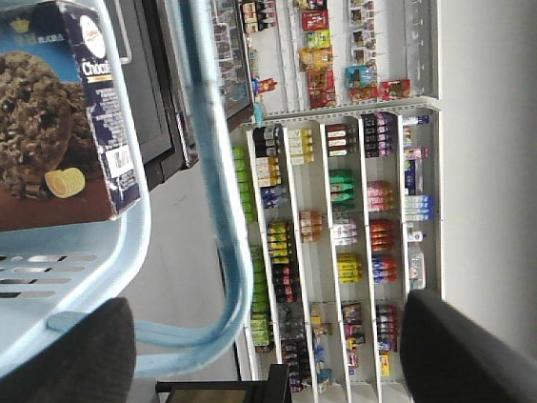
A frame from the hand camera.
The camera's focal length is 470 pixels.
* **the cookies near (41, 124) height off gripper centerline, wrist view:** 18 millimeters up.
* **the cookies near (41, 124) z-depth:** 267 millimeters.
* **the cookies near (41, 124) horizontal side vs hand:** Left.
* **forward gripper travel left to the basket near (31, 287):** 126 millimeters.
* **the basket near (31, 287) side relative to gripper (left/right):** Left.
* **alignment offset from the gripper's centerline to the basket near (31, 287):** 127 millimeters left, 63 millimeters down.
